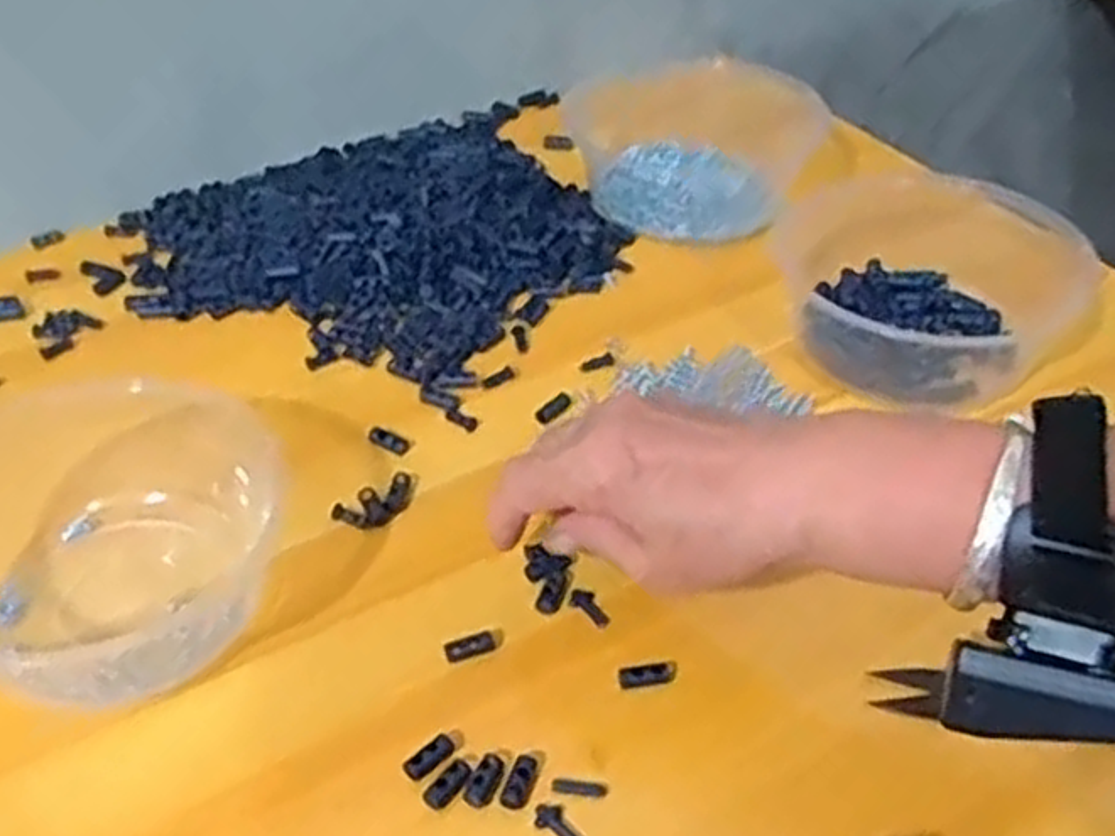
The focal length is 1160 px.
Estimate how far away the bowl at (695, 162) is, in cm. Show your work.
Endpoints: (561, 123), (831, 123)
Real span ≈ 15.5 cm
Apparent span = 831 - 561 = 270 px
Depth = focal length * real span / apparent span = 1160 * 15.5 / 270 = 66.6 cm
